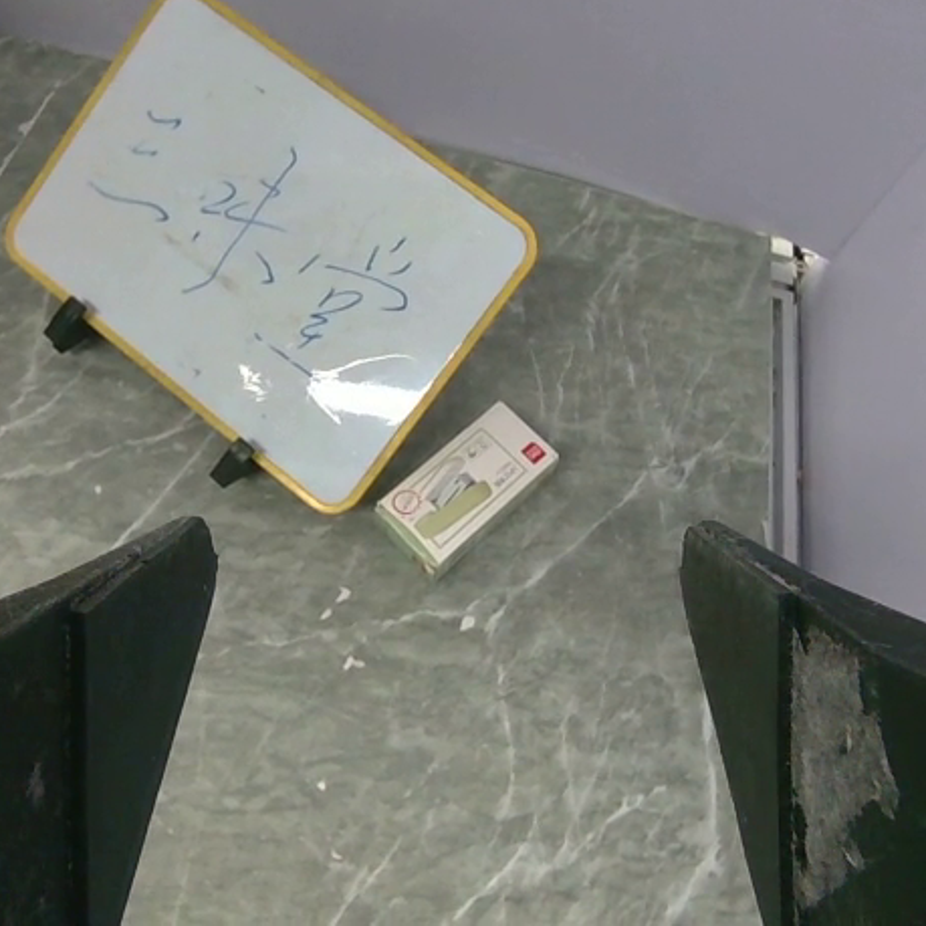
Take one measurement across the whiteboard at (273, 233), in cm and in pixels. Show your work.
Actual span ≈ 21.3 cm
Opposite edges: (164, 387), (364, 106)
Span in pixels = √((364 − 164)² + (387 − 106)²) = 345 px
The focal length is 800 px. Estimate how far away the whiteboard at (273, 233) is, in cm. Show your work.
Distance from the camera = focal length × actual span ÷ span in pixels = 800 × 21.3 ÷ 345 = 49.4 cm
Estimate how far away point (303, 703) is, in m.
0.45
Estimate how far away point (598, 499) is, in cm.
54.1
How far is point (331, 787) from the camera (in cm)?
43.4
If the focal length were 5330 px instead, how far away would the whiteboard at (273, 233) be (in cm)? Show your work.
Distance from the camera = focal length × actual span ÷ span in pixels = 5330 × 21.3 ÷ 345 = 329.1 cm
